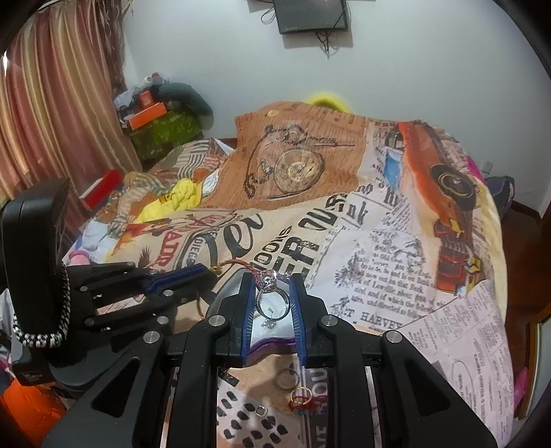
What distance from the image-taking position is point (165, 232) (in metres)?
0.33

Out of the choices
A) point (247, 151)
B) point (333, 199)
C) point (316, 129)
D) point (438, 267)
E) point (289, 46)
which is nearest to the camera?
point (438, 267)

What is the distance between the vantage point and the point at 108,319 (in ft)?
0.29

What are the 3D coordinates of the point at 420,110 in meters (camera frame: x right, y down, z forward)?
(0.902, -0.696, 0.878)

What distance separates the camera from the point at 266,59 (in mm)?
1039

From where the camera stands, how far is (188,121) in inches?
57.15

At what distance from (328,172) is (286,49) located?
108.4cm

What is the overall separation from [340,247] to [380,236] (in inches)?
2.25

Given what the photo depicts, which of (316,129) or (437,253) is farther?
(316,129)

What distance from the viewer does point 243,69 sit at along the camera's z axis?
114.2cm

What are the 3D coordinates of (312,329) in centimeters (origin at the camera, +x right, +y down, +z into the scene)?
(1.7, 3.9, 7.5)

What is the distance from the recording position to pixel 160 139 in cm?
128.5

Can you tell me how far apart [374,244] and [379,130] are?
51.9 centimetres

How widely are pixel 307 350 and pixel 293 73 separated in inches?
55.85

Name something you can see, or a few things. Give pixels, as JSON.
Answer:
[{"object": "silver ring", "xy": [271, 303]}, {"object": "bracelet", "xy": [238, 263]}]

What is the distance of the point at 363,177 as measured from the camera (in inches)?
14.93

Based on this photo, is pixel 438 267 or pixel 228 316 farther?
pixel 438 267

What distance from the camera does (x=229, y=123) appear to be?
59.65 inches
